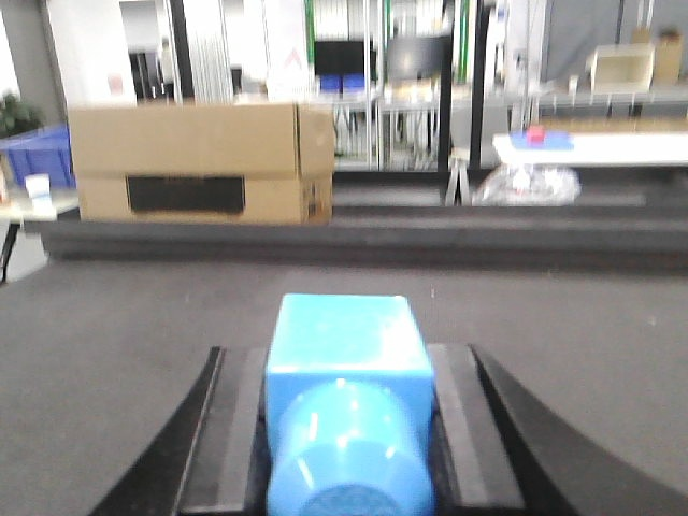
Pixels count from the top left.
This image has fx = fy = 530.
1. nearer the camera? the belt at (130, 323) or the point at (330, 173)
Format: JSON
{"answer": "belt at (130, 323)"}
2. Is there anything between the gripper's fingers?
Yes, there is.
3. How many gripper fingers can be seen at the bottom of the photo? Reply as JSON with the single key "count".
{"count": 2}
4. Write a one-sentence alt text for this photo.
A gripper holds a bright blue object above a dark grey surface, with a cardboard box and a cluttered workspace in the background.
